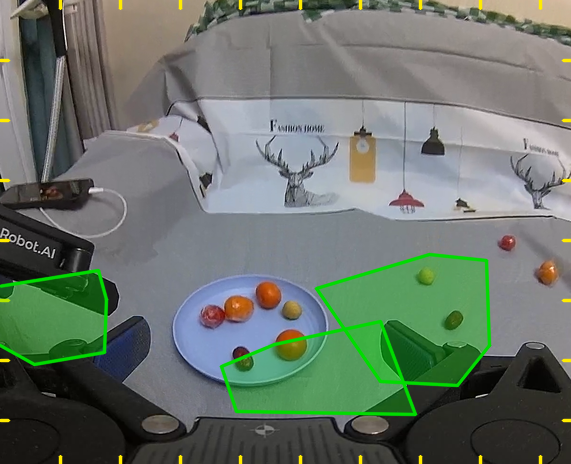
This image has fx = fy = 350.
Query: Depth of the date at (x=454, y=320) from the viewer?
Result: roughly 44.6 cm
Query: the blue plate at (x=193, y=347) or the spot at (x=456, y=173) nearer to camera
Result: the blue plate at (x=193, y=347)
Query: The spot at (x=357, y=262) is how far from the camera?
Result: roughly 59.4 cm
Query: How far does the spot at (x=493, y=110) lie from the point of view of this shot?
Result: roughly 69.4 cm
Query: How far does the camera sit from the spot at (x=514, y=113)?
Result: roughly 68.5 cm
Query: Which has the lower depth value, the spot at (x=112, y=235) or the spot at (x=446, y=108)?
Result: the spot at (x=112, y=235)
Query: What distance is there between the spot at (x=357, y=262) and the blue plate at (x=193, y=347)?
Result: roughly 30.6 cm
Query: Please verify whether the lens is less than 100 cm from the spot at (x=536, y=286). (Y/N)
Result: Y
